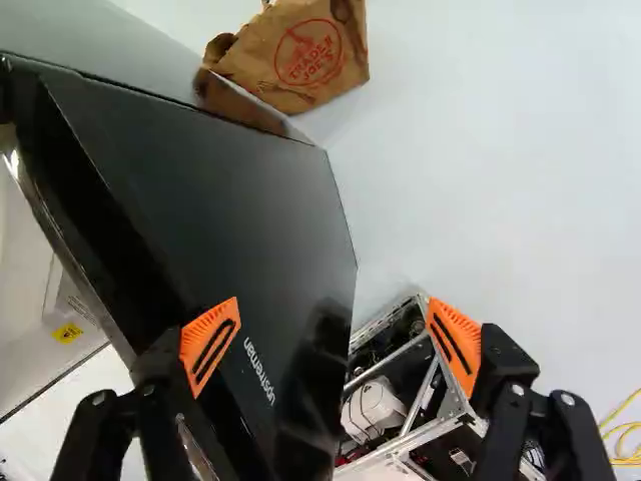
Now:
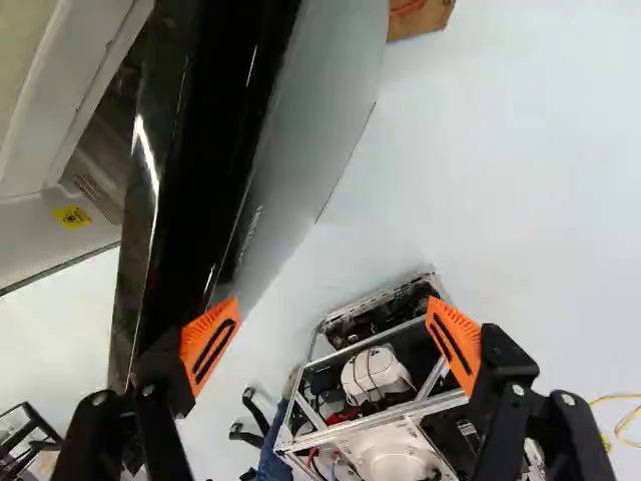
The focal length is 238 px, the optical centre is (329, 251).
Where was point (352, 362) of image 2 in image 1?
[348, 401]
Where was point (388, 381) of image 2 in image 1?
[381, 416]
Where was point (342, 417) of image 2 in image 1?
[347, 458]
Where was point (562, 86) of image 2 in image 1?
[492, 99]
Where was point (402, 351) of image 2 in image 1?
[396, 381]
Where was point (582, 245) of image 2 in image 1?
[563, 236]
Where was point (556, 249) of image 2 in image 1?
[538, 245]
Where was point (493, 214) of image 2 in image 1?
[463, 227]
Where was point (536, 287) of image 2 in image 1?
[530, 286]
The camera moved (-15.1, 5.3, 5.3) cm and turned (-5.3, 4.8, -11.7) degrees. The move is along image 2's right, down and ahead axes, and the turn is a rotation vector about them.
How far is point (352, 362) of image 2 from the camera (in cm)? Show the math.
In image 1: (348, 401)
Lens distortion: small
With the camera's turn undone = (348, 401) rotated by (5.3, -4.8, 11.7) degrees = (301, 371)
Parallax in x = 301 − 352 = -51 px
Pixels from centre = 301 − 329 = -28 px
Depth = (focal length × move right − pixels from centre × move ahead) ÷ parallax = (238 × (-15.1) − (-28) × 5.3) ÷ (-51) = (-3593.8 − (-148.4)) ÷ (-51) = -3445.4 ÷ (-51) = 67.6 cm
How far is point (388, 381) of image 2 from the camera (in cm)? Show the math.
In image 1: (381, 416)
Lens distortion: small
With the camera's turn undone = (381, 416) rotated by (5.3, -4.8, 11.7) degrees = (328, 389)
Parallax in x = 328 − 388 = -60 px
Pixels from centre = 328 − 329 = -1 px
Depth = (focal length × move right − pixels from centre × move ahead) ÷ parallax = (238 × (-15.1) − (-1) × 5.3) ÷ (-60) = (-3593.8 − (-5.3)) ÷ (-60) = -3588.5 ÷ (-60) = 59.8 cm
